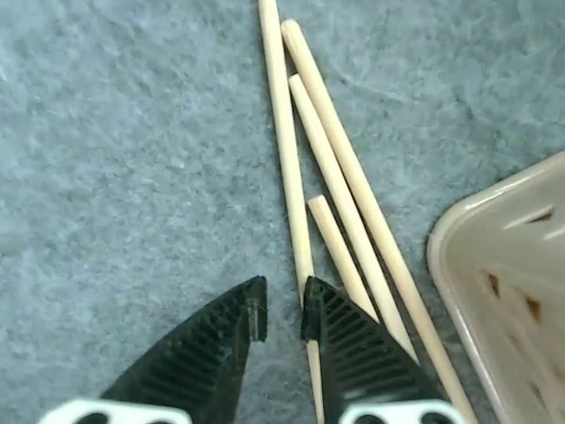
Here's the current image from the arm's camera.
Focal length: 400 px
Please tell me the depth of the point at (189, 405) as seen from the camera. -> About 3 inches
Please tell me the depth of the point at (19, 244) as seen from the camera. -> About 5 inches
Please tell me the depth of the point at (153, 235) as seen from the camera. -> About 5 inches
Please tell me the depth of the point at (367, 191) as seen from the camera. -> About 5 inches
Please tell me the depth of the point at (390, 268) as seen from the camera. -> About 5 inches
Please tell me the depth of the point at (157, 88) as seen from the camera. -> About 5 inches
